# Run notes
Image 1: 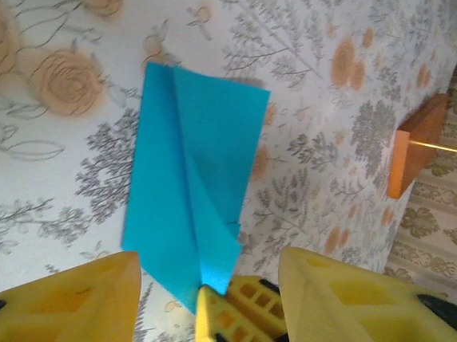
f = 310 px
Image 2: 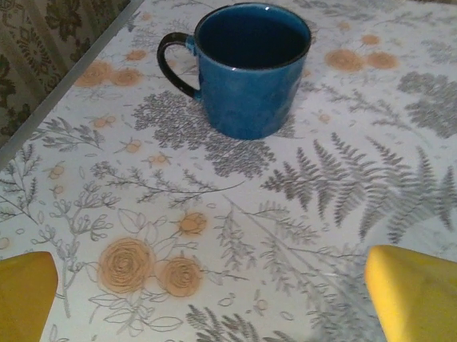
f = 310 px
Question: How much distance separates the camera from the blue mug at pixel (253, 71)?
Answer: about 213 millimetres

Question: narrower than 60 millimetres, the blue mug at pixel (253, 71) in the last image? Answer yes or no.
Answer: no

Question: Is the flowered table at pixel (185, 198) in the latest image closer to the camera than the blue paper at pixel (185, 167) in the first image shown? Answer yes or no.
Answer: no

